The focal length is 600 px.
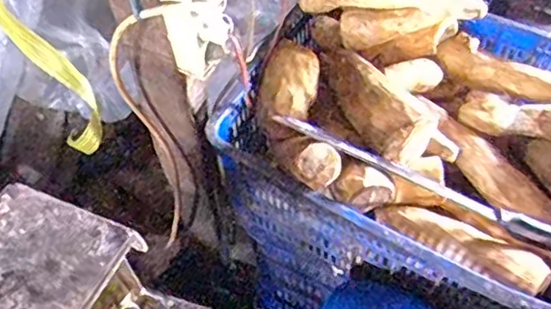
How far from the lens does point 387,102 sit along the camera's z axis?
0.789 metres

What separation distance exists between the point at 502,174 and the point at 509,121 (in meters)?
0.081

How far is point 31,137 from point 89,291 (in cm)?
105.5

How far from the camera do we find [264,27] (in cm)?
131.3

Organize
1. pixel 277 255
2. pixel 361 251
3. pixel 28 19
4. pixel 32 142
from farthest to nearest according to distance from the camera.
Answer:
1. pixel 32 142
2. pixel 28 19
3. pixel 277 255
4. pixel 361 251

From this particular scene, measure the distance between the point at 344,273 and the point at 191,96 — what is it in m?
0.349

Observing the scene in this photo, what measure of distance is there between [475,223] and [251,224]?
357 millimetres

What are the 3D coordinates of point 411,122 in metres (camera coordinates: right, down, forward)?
(0.174, -0.042, 0.758)

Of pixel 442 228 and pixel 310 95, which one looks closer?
pixel 442 228

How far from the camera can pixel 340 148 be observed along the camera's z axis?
2.444 feet

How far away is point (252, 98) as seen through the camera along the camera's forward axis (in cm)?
86.7

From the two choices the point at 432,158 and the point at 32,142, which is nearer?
the point at 432,158

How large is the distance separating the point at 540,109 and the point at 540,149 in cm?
5.8

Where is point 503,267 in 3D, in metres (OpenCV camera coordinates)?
(0.274, 0.135, 0.718)

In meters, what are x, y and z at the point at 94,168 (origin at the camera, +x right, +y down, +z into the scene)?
(-0.448, 0.032, 1.511)

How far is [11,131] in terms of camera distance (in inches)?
57.02

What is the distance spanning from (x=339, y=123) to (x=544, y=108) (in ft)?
0.970

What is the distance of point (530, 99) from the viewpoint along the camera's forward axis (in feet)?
2.848

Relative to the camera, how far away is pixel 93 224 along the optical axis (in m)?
0.570

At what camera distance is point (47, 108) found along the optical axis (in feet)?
4.840

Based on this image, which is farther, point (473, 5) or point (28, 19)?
point (28, 19)

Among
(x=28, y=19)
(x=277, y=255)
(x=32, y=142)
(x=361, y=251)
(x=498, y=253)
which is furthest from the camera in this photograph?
(x=32, y=142)

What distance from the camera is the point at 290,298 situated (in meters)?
1.148
